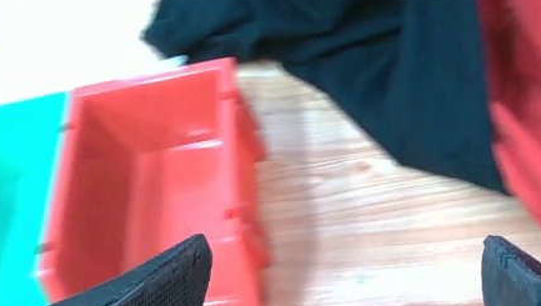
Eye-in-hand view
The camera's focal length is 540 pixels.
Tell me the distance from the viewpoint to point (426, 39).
34.8cm

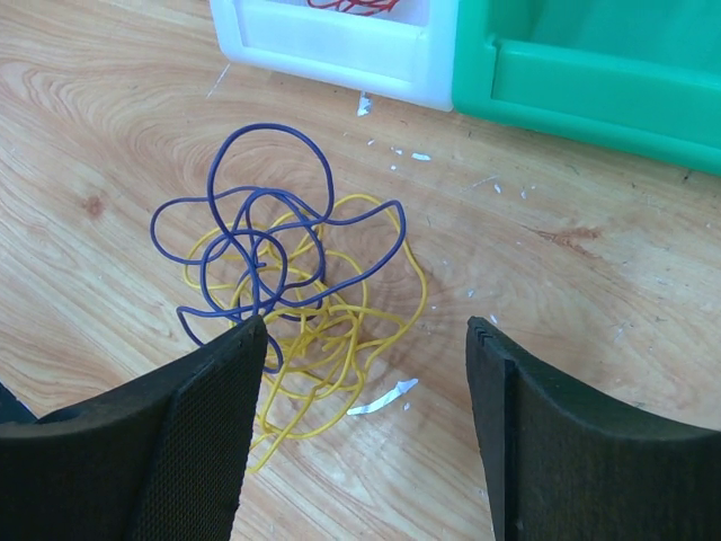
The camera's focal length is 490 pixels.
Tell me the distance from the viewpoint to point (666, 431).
6.3cm

